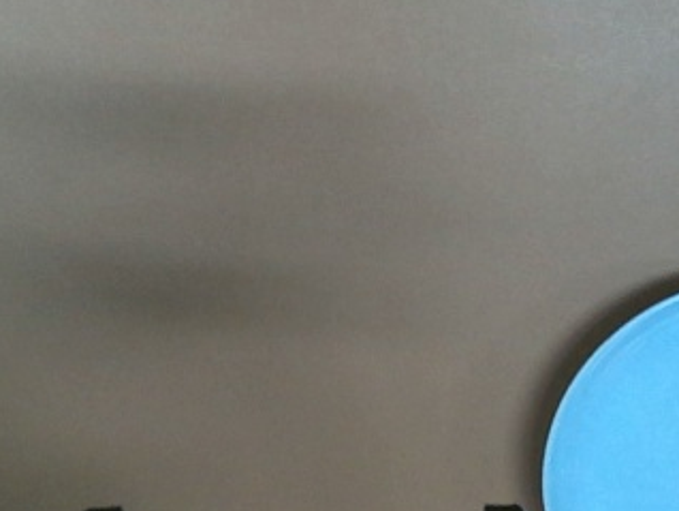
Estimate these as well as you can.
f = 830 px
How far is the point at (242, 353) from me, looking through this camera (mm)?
423

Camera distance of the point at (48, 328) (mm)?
433

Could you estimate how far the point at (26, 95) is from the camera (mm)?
406

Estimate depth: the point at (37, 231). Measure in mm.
421

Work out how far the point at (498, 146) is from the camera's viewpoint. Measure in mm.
386

